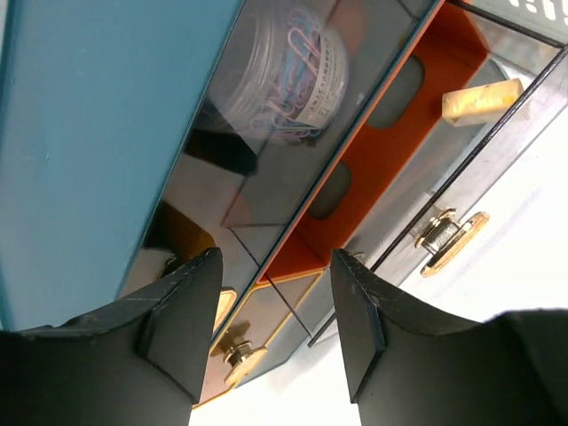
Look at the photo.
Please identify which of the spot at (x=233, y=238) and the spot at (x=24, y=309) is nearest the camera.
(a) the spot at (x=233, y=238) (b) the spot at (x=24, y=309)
(a) the spot at (x=233, y=238)
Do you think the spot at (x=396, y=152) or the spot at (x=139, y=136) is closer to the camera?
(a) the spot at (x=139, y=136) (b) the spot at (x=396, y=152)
(a) the spot at (x=139, y=136)
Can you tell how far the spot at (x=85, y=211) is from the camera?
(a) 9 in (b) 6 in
(b) 6 in
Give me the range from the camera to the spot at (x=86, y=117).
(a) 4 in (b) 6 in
(b) 6 in
